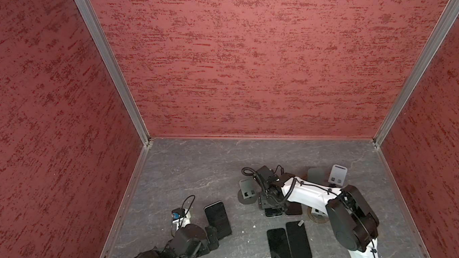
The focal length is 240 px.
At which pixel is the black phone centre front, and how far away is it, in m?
(298, 238), 0.903 m
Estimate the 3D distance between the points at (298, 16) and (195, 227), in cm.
74.8
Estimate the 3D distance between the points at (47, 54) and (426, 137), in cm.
128.4
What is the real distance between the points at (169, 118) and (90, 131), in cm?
37.5
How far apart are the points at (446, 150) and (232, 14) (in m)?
0.87
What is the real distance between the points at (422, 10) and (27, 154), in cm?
124.8
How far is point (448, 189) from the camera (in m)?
0.83
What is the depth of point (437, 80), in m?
0.89
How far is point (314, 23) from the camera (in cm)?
83.7
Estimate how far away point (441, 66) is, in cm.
86.2
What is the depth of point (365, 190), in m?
1.05
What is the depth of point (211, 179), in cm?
107.8
